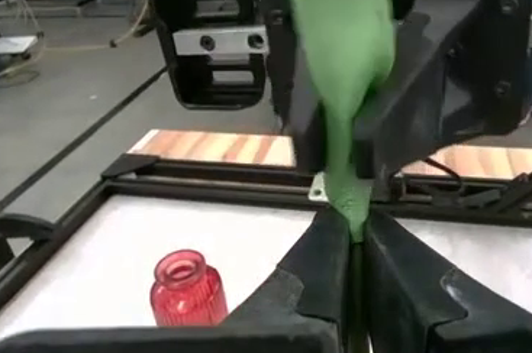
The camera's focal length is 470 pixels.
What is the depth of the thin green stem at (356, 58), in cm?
11.0
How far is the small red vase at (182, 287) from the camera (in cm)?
32.4
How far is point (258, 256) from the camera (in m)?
0.52
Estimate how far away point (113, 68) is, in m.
3.45
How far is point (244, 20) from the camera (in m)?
0.18
